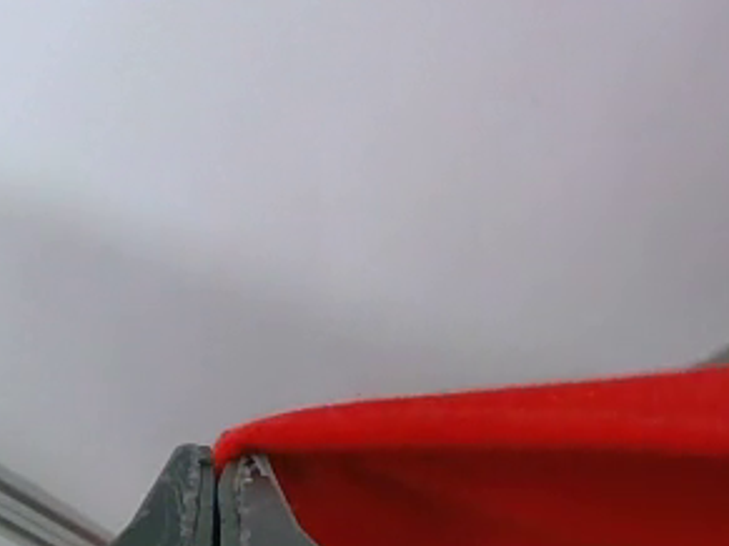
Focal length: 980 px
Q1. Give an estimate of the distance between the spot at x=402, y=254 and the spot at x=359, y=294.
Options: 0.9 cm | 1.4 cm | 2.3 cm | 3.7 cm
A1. 3.7 cm

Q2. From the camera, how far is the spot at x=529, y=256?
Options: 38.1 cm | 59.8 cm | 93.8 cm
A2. 59.8 cm

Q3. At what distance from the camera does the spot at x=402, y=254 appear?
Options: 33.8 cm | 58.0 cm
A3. 58.0 cm

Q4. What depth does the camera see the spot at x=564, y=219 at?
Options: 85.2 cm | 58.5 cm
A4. 58.5 cm

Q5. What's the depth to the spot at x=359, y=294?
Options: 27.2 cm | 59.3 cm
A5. 59.3 cm

